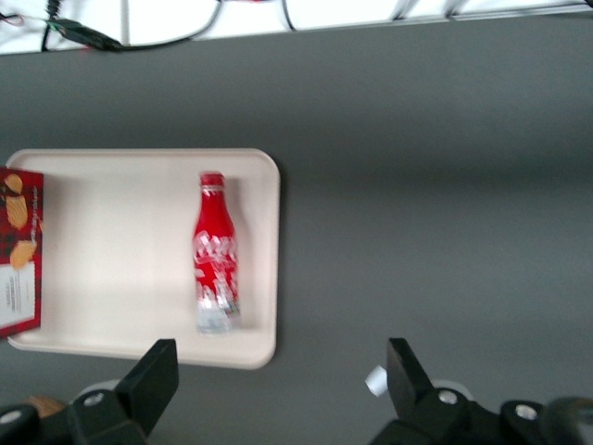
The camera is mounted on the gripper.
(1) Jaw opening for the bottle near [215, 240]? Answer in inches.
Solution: About 2.0 inches.
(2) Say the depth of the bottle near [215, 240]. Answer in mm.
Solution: Maybe 422 millimetres.
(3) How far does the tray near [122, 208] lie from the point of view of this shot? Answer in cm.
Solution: I'd say 47.8 centimetres.
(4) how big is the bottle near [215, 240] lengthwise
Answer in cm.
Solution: That's around 19.5 centimetres.
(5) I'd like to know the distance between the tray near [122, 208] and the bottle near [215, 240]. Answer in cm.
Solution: Straight line: 15.5 centimetres.
